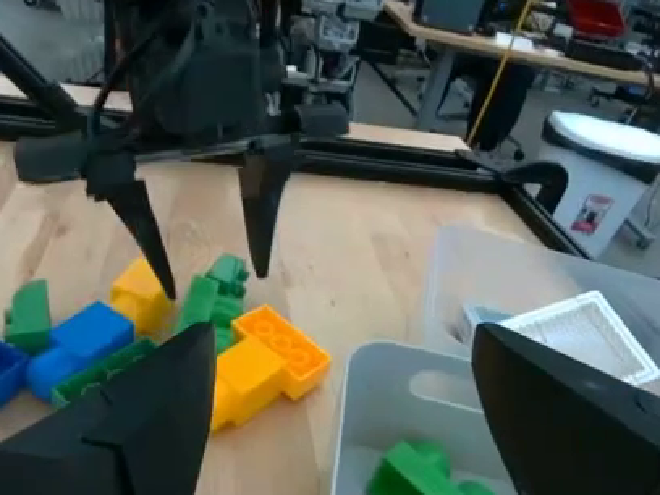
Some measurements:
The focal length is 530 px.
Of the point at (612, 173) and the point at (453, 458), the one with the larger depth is the point at (612, 173).
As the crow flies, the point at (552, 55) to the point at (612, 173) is 564 mm.
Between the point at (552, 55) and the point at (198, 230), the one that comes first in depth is the point at (198, 230).
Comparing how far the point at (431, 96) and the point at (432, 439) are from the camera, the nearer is the point at (432, 439).
